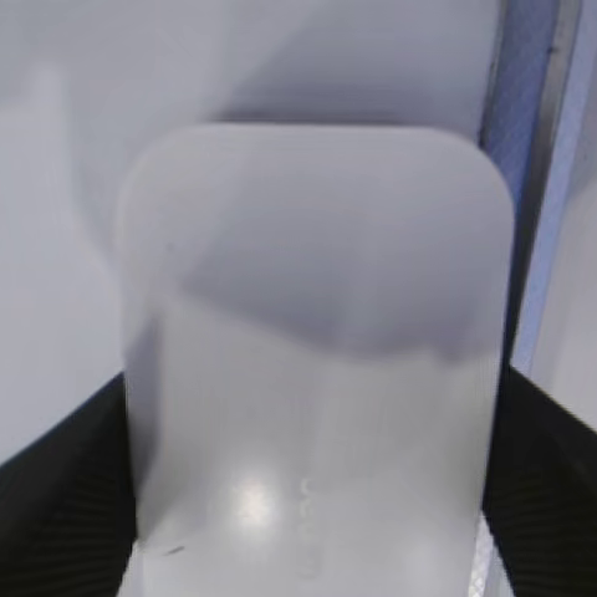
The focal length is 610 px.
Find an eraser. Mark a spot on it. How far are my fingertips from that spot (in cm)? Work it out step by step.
Where the fingertips would meet: at (311, 403), depth ≈ 12.1 cm
Eraser: at (315, 350), depth ≈ 9.6 cm
Ahead = object depth - fingertip depth = 9.6 - 12.1 = -2.5 cm
Right of the fingertips ≈ 0.1 cm
Down from the fingertips ≈ -1.4 cm
Straight-line distance = √(ahead² + right² + down²) = √((-2.5)² + 0.1² + (-1.4)²) = 2.9 cm
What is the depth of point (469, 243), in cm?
9.4
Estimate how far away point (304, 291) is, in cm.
9.4
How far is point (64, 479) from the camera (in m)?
0.08
